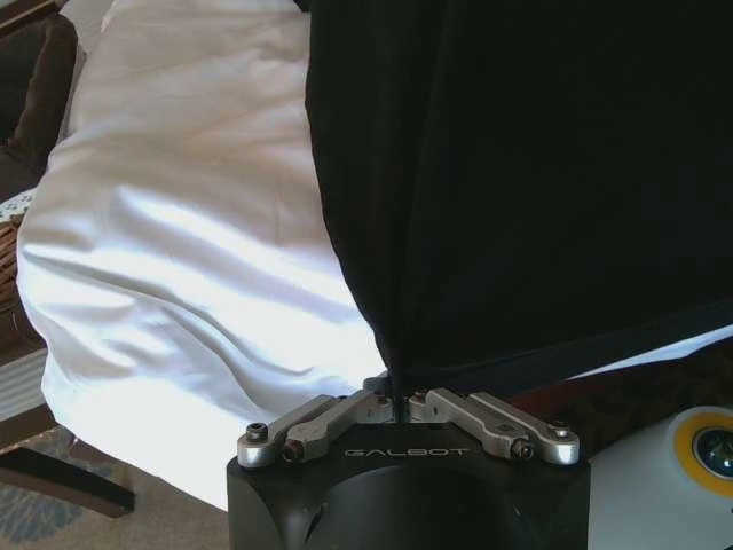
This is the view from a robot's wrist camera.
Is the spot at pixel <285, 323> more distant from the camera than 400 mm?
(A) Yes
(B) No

(B)

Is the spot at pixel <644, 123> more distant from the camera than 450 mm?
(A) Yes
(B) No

(B)

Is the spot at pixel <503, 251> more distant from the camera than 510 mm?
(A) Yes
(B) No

(B)

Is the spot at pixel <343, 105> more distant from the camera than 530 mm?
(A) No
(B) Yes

(A)

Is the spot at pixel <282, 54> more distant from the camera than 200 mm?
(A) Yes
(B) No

(A)

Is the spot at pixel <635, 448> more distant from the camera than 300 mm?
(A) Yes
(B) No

(A)

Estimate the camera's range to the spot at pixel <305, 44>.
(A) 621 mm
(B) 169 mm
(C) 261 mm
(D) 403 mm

(D)

